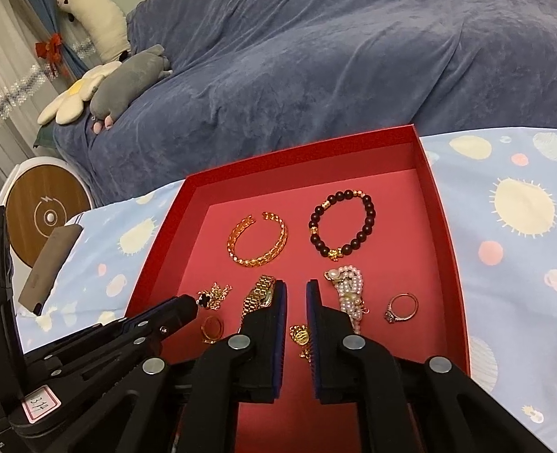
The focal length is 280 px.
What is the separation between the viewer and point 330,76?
0.60 meters

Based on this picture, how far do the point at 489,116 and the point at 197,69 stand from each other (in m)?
0.98

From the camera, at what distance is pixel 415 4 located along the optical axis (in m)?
0.59

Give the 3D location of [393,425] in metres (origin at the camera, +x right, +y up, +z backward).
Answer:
(0.025, -0.045, -0.047)

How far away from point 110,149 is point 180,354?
1010 millimetres

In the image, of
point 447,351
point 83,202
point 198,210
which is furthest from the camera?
point 83,202

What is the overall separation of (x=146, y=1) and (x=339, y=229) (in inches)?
65.41

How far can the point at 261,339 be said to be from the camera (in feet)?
0.29

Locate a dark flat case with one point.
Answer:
(48, 269)

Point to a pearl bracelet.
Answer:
(352, 288)

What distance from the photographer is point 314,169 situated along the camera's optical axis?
26.0 cm

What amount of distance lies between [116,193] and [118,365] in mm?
1180

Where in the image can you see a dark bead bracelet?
(343, 223)

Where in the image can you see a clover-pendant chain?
(212,297)

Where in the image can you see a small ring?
(403, 309)

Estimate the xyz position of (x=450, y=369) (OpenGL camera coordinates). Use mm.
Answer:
(48, -42, -61)

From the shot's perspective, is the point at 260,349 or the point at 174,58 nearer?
the point at 260,349

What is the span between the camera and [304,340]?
18.5 cm

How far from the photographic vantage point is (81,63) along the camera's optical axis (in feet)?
3.87

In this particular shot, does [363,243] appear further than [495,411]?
Yes

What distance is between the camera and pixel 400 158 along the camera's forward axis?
0.757ft

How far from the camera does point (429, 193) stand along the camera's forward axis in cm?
17.9

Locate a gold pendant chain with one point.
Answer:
(300, 335)
